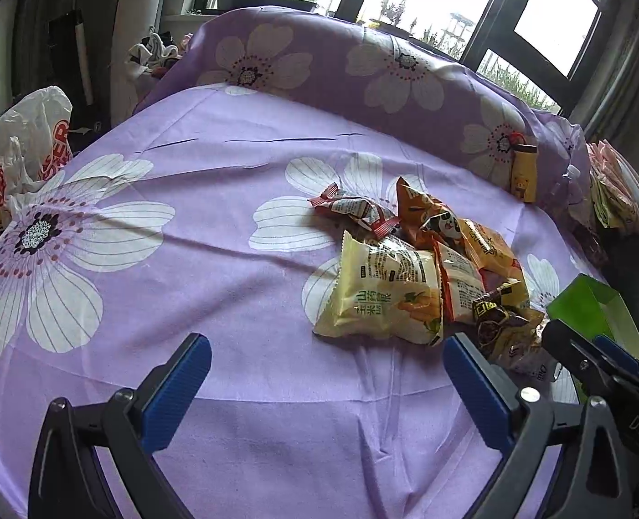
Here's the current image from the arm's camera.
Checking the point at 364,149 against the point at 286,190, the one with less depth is the point at 286,190.
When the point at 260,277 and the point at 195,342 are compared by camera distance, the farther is the point at 260,277.
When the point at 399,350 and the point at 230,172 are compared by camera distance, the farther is the point at 230,172.
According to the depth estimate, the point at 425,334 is 19 cm from the camera.
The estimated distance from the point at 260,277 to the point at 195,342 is 10 cm.
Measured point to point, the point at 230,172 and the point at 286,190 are 6 cm apart.
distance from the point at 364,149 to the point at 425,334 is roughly 30 cm
